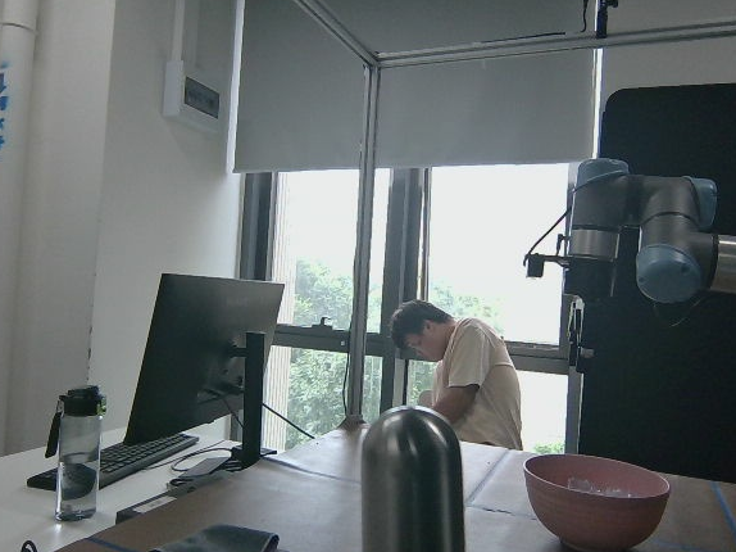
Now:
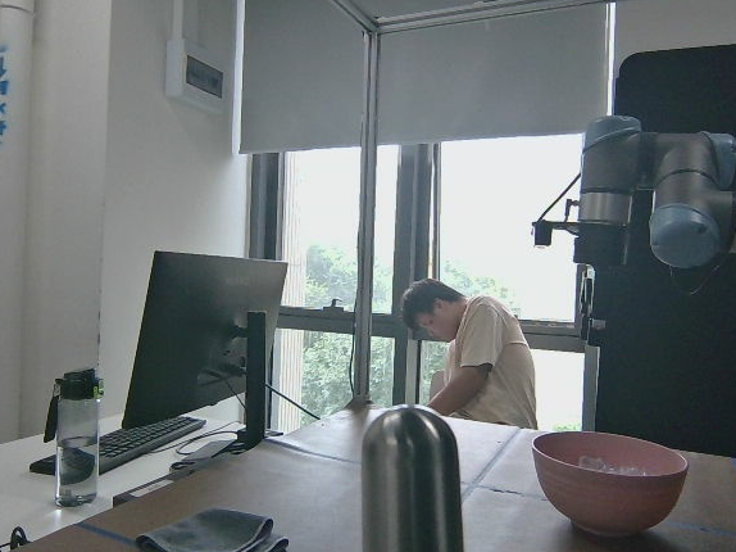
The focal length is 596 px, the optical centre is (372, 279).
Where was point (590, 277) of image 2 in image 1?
[579, 308]
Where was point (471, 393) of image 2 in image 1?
[458, 413]
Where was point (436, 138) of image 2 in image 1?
[428, 163]
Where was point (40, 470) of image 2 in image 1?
[37, 485]
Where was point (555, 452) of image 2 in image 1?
[546, 474]
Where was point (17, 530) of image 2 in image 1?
[27, 544]
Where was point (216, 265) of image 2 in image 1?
[217, 286]
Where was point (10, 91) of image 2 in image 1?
[10, 107]
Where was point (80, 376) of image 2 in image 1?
[83, 393]
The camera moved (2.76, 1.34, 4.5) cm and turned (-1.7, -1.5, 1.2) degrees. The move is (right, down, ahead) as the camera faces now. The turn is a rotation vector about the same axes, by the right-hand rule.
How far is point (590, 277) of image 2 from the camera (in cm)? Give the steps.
In image 1: (579, 308)
Lens distortion: small
With the camera's turn undone = (579, 308) rotated by (1.7, 1.5, -1.2) degrees = (597, 286)
Shift in y = 286 − 277 = 9 px, too small to triangulate
Depth by eye ≈ 83.2 cm
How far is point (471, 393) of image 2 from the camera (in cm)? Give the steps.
In image 1: (458, 413)
Lens distortion: small
With the camera's turn undone = (458, 413) rotated by (1.7, 1.5, -1.2) degrees = (476, 393)
Shift in x = 476 − 471 = 5 px, too small to triangulate
Depth by eye ≈ 213.1 cm
